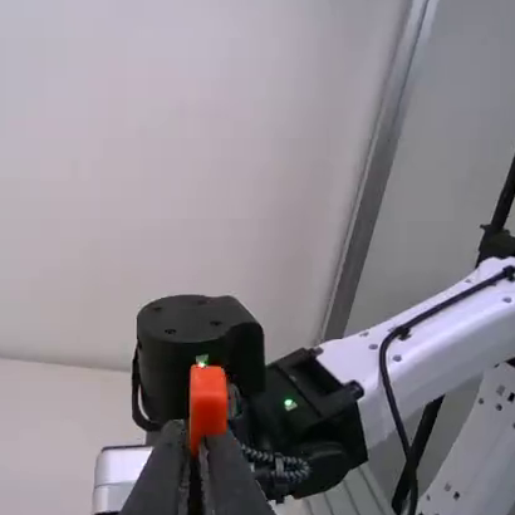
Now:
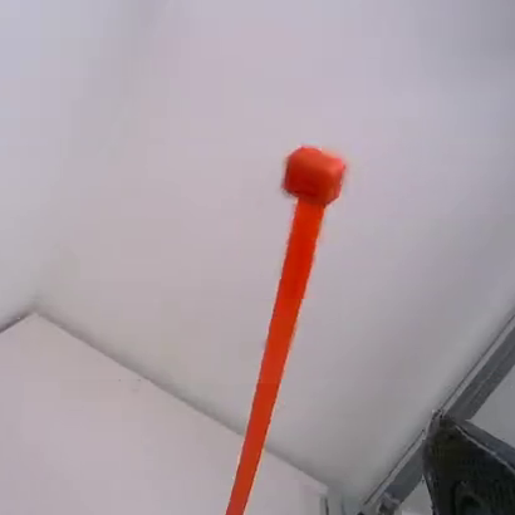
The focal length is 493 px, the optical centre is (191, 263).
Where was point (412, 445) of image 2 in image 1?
[324, 321]
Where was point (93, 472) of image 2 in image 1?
[49, 472]
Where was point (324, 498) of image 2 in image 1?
hidden
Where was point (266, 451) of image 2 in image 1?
hidden
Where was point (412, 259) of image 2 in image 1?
[261, 161]
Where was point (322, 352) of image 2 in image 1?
[218, 275]
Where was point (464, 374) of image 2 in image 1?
[342, 244]
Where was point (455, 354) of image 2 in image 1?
[329, 230]
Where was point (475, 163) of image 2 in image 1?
[280, 54]
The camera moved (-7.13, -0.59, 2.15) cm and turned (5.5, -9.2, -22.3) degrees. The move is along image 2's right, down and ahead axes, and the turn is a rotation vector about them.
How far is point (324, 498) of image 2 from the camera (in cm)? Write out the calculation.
Same point in image 1: hidden, so can't triangulate
Estimated depth ~ 92.1 cm
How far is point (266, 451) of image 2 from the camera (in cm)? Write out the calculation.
Same point in image 1: hidden, so can't triangulate
Estimated depth ~ 97.4 cm
